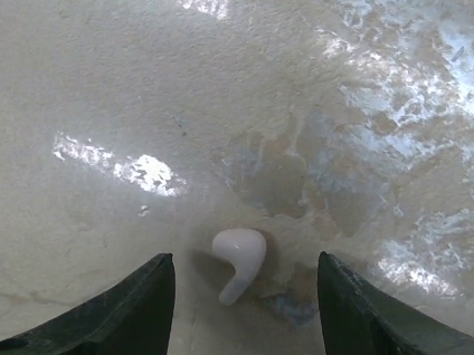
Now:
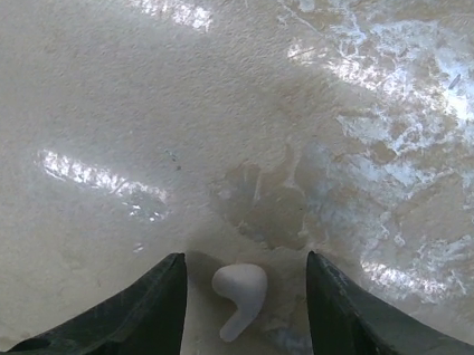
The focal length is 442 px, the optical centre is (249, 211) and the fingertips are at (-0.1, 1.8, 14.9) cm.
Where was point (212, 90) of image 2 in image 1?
[219, 58]
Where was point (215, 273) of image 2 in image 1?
[216, 236]
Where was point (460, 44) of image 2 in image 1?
[464, 16]
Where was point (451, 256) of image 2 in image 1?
[448, 229]
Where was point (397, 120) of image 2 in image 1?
[399, 91]
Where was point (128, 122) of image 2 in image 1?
[136, 87]
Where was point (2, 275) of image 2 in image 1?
[14, 234]
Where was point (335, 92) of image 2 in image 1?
[339, 62]
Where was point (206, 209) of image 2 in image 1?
[209, 174]
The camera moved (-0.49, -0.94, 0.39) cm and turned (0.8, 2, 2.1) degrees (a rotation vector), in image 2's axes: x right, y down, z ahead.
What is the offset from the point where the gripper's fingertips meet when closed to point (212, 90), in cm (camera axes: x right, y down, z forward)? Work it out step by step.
In image 1: (219, 58)
Lens distortion: small
Corrected for the turn = (219, 58) rotated by (-0.8, -2, -2.1) degrees = (198, 66)
Parallax in y = 66 - 90 = -24 px
Pixels from centre = 66 - 211 = -145 px
Depth = (focal length * move down - pixels from centre * move ahead) / parallax = (442 * (-0.94) - (-145) * 0.39) / (-24) = (-415.48 - (-56.55)) / (-24) = -358.93 / (-24) = 15.0 cm
Right of the camera = (x - centre x) * depth / focal length = (212 - 249) * 15.0 / 442 = -1.3 cm
Down from the camera = (y - centre y) * depth / focal length = (90 - 211) * 15.0 / 442 = -4.1 cm
From the fingertips = (right, down, depth) - fingertips = (-1.3, -4.1, 15.0) - (-0.1, 1.8, 14.9) = (-1.2, -5.9, 0.1) cm
Would the fingertips close on that exact spot? no
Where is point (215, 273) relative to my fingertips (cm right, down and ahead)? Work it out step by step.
In image 1: (216, 236)
Lens distortion: small
Corrected for the turn = (216, 236) rotated by (-0.8, -2, -2.1) degrees = (201, 244)
Parallax in y = 244 - 273 = -29 px
Pixels from centre = 244 - 211 = 33 px
Depth = (focal length * move down - pixels from centre * move ahead) / parallax = (442 * (-0.94) - 33 * 0.39) / (-29) = (-415.48 - 12.87) / (-29) = -428.35 / (-29) = 14.8 cm
Right of the camera = (x - centre x) * depth / focal length = (215 - 249) * 14.8 / 442 = -1.1 cm
Down from the camera = (y - centre y) * depth / focal length = (273 - 211) * 14.8 / 442 = 2.1 cm
From the fingertips = (right, down, depth) - fingertips = (-1.1, 2.1, 14.8) - (-0.1, 1.8, 14.9) = (-1.0, 0.3, -0.1) cm
Would the fingertips close on that exact spot? yes
